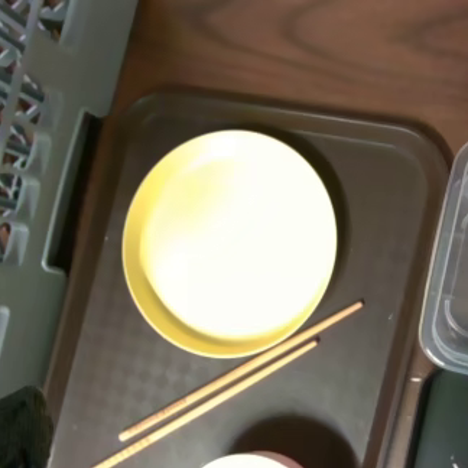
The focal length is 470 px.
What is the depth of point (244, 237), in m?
0.397
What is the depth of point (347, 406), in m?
0.364
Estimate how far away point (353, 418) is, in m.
0.362
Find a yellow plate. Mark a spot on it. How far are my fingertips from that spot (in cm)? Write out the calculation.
Where the fingertips would meet: pixel (275, 430), depth ≈ 9.5 cm
Yellow plate: pixel (230, 231), depth ≈ 40.1 cm
Forward = object depth − fingertip depth = 40.1 − 9.5 = 30.6 cm
Right of the fingertips ≈ -3.9 cm
Down from the fingertips ≈ -5.7 cm
Total distance = √(forward² + right² + down²) = √(30.6² + (-3.9)² + (-5.7)²) = 31.4 cm
